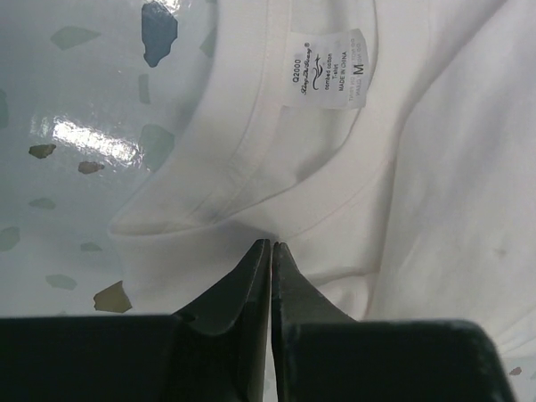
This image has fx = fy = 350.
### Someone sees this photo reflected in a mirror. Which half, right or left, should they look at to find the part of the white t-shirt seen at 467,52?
left

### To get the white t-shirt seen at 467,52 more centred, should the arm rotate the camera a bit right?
yes

